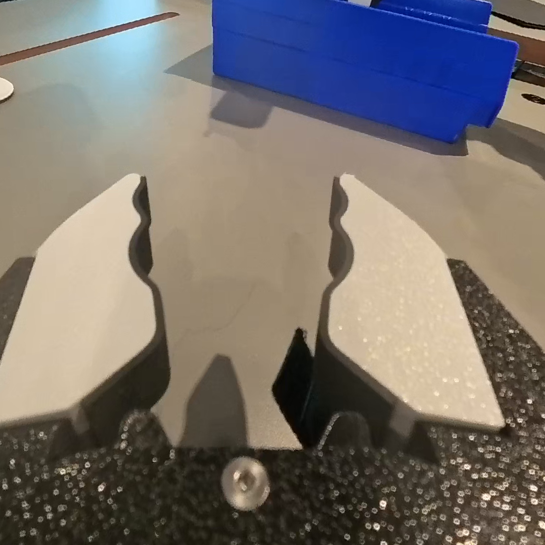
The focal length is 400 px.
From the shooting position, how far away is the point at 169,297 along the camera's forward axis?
207 mm

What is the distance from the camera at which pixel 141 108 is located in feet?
1.094

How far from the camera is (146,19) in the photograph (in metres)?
0.509

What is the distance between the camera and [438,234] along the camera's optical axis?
290 millimetres

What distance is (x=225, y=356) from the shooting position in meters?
0.193

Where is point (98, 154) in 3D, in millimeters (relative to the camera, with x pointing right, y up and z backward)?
(-130, 89, -275)

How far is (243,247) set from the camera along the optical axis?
242 mm

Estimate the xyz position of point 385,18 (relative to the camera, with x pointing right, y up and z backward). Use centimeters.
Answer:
(9.6, 22.2, -32.2)

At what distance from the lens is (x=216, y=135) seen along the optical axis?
325 millimetres

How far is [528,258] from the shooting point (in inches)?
11.46

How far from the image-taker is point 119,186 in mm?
110

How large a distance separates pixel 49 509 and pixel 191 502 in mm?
17

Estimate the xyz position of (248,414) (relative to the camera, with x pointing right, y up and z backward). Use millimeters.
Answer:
(-11, -56, -178)
